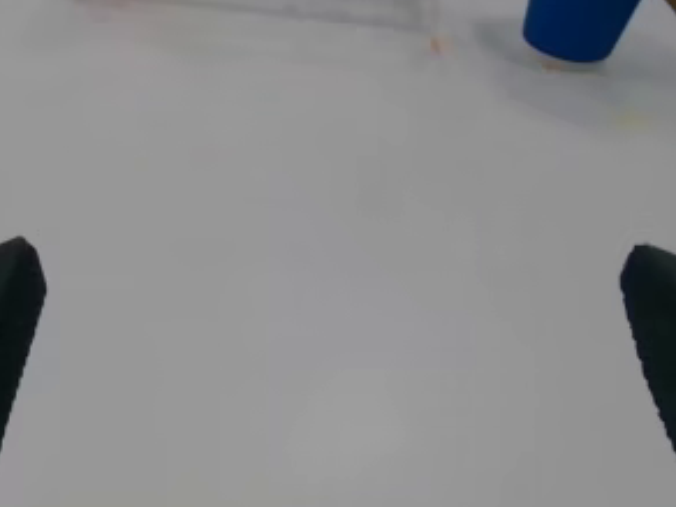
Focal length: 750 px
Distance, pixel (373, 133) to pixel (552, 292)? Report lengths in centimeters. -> Roughly 14 cm.
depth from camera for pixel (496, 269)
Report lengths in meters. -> Roughly 0.34 m.
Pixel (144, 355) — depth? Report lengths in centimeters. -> Roughly 28 cm.
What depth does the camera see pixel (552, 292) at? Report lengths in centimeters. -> Roughly 34 cm.
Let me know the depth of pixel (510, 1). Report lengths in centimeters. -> Roughly 58 cm.
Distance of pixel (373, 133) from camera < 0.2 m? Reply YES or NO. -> NO.
